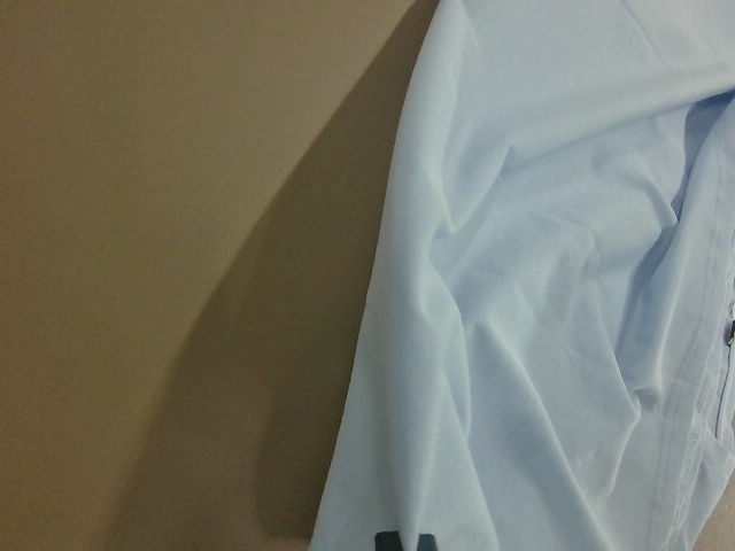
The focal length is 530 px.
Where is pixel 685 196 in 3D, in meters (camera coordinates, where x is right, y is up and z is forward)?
(0.210, 0.054, 0.353)

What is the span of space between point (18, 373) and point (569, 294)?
254 millimetres

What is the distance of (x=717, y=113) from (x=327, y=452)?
1.206 ft

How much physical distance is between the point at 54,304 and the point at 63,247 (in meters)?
0.019

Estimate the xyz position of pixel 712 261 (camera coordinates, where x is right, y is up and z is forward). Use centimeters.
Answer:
(23.7, 1.2, 36.6)

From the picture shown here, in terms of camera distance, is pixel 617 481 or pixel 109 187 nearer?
pixel 109 187

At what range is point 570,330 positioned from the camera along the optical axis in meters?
0.292

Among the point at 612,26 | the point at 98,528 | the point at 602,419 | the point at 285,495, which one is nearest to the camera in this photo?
the point at 98,528

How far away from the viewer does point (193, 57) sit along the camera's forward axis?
19.5 centimetres

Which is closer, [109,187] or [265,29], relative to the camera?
[109,187]

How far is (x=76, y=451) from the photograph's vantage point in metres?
0.171

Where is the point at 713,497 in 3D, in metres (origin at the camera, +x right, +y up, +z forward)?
(0.239, -0.152, 0.368)

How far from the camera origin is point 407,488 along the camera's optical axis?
161mm

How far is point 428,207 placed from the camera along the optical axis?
0.212 metres

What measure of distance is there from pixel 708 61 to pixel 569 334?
24.7cm

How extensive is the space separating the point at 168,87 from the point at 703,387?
0.372 metres

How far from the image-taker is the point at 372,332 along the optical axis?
18.7cm

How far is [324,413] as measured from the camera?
0.713ft

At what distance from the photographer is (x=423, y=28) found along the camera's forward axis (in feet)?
0.823

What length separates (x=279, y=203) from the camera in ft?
0.690

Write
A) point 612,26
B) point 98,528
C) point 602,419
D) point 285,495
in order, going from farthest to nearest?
point 612,26, point 602,419, point 285,495, point 98,528

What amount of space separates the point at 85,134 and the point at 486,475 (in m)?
0.224

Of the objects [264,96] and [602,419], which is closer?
[264,96]
